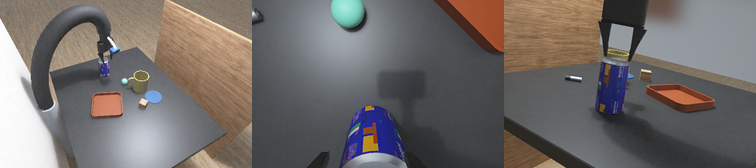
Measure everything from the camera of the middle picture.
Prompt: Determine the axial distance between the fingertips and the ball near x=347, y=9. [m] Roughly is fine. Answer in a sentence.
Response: The ball near x=347, y=9 is 0.08 m ahead.

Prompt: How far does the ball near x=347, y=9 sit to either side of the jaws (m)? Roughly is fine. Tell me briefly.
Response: Close to 0.02 m left.

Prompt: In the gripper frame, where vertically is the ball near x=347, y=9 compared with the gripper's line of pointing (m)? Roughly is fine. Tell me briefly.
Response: Target offset 0.12 m up.

